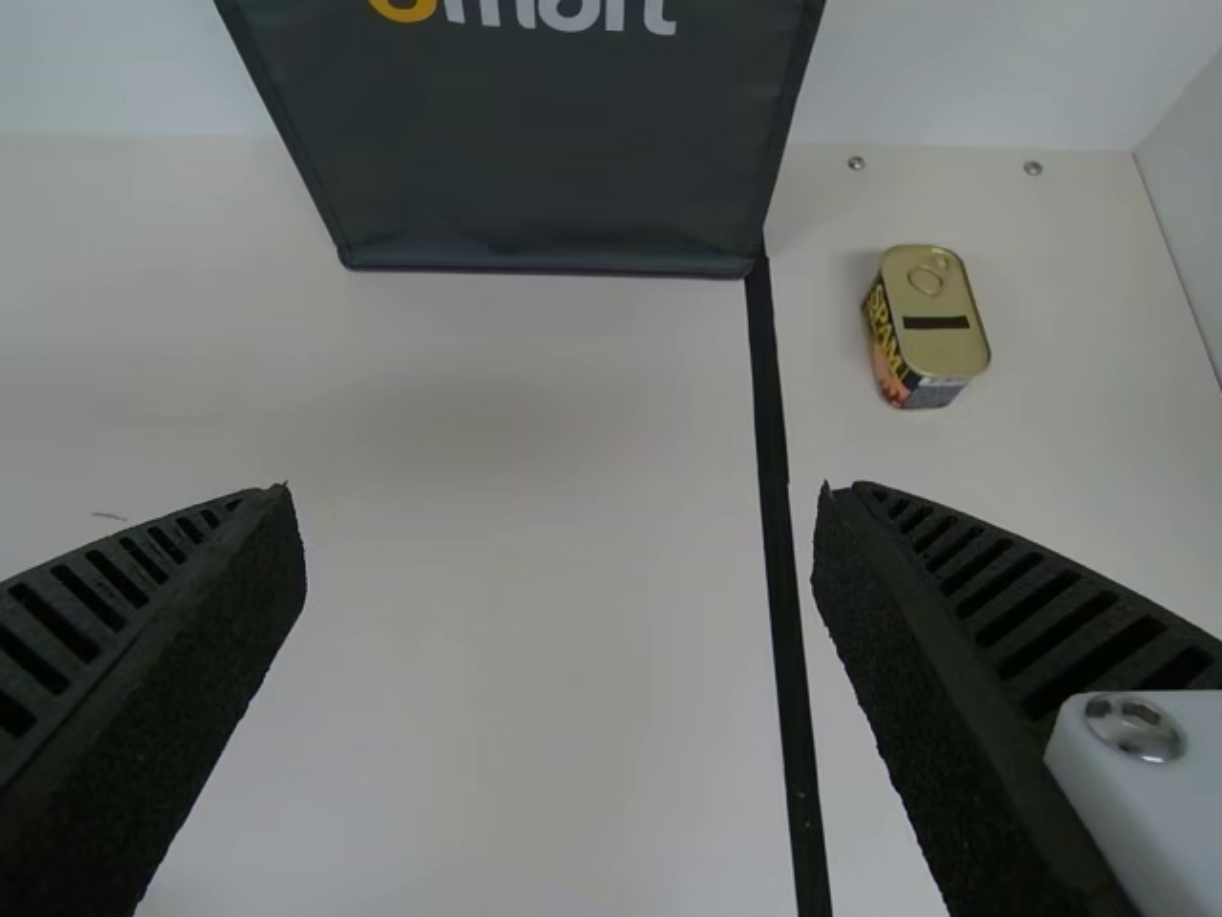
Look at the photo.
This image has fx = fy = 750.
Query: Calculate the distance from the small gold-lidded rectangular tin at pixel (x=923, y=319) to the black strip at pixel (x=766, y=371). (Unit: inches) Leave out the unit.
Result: 4.0
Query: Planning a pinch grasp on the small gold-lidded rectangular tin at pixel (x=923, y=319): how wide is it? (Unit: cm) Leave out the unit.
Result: 6.5
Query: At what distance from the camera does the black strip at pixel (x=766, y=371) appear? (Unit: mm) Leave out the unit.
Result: 500
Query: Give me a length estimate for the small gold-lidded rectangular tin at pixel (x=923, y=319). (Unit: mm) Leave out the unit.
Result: 107
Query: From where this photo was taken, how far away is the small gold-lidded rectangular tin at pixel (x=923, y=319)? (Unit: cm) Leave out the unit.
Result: 46.6
